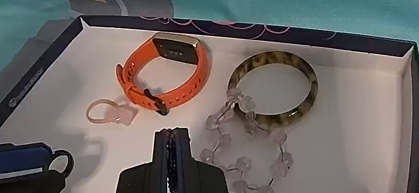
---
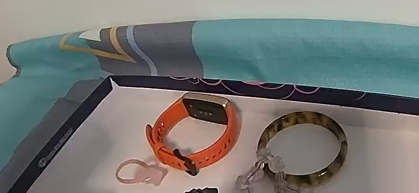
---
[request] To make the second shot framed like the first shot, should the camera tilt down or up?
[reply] Down.
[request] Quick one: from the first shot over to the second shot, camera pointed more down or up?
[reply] Up.
